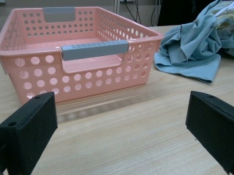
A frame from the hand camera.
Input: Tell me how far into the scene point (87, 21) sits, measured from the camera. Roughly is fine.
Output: ~17 in
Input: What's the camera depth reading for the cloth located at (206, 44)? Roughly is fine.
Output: ~13 in
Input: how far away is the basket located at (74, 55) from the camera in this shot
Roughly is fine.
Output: ~7 in
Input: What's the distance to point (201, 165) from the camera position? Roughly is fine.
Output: ~6 in
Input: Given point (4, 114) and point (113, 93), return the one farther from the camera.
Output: Point (113, 93)
